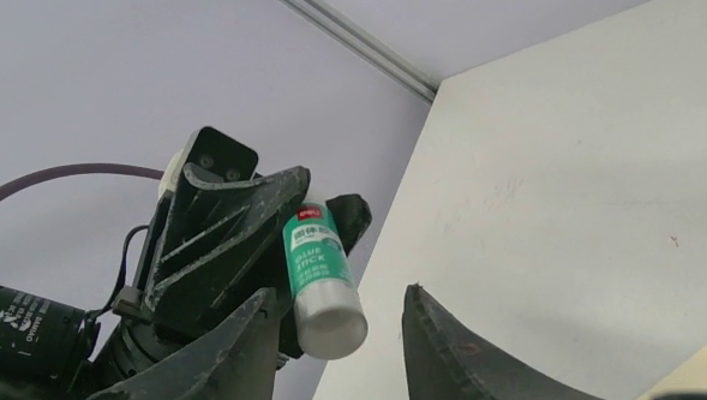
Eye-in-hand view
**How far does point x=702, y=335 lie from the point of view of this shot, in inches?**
15.1 in

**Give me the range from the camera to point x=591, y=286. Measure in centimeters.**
48.4 cm

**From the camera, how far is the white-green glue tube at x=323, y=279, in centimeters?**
15.0 cm

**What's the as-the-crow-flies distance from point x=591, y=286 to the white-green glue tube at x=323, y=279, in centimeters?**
41.0 cm

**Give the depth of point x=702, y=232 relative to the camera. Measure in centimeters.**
42.1 cm

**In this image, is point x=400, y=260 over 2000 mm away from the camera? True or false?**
false

